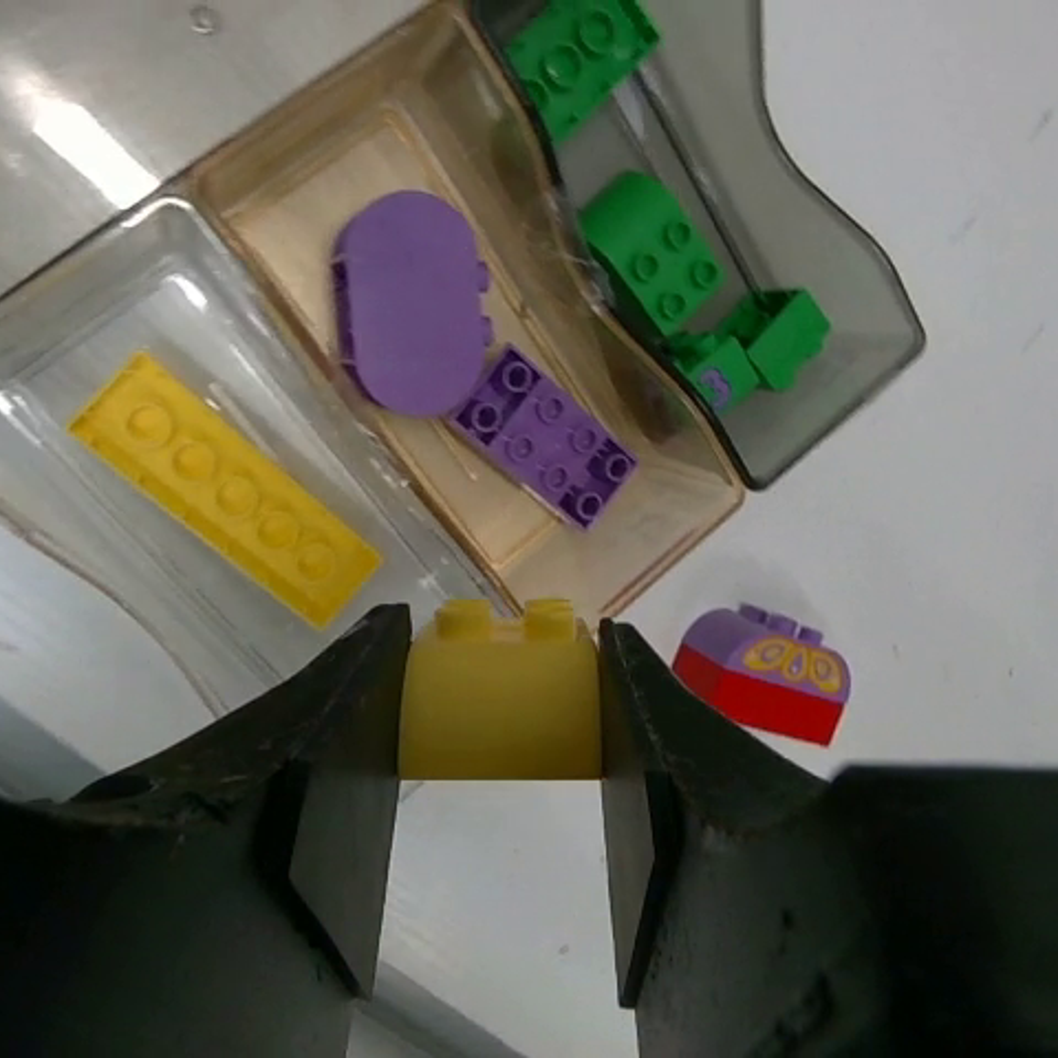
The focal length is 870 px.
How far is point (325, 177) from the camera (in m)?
0.26
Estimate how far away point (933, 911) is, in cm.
3.1
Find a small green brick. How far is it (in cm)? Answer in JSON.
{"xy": [662, 270], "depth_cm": 28.6}
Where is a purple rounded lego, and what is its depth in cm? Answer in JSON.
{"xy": [408, 270], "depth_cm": 24.4}
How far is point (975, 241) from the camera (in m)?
0.36
